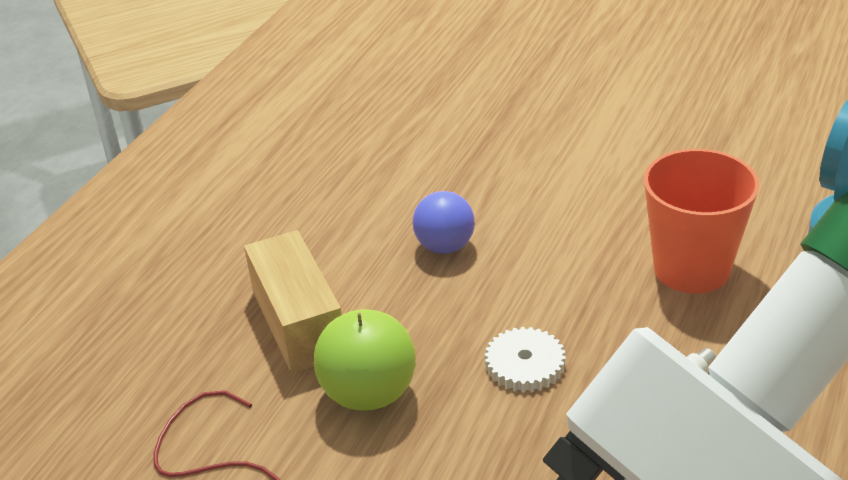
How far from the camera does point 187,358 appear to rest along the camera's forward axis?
878 millimetres

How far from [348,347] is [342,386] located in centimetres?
2.7

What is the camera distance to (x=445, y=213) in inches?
36.34

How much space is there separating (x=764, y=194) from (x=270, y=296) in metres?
0.425

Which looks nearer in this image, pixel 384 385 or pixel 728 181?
pixel 384 385

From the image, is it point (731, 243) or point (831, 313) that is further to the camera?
point (731, 243)

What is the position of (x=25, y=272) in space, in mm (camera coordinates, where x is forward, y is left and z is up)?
(969, 325, -27)

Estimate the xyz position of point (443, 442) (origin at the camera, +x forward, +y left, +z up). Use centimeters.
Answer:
(79.9, -1.3, -13.6)

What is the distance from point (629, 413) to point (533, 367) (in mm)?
270

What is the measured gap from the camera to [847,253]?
1.796ft

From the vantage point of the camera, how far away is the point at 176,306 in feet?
3.033

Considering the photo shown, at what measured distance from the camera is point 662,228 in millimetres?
869

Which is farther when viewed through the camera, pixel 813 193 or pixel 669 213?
pixel 813 193

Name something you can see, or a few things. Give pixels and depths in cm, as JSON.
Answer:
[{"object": "gear", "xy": [529, 370], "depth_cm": 83.4}, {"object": "ball", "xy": [443, 222], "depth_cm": 92.2}]

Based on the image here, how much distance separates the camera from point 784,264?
92.0 cm

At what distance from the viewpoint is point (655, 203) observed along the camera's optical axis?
85.9cm

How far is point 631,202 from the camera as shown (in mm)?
994

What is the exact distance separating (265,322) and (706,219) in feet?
1.102
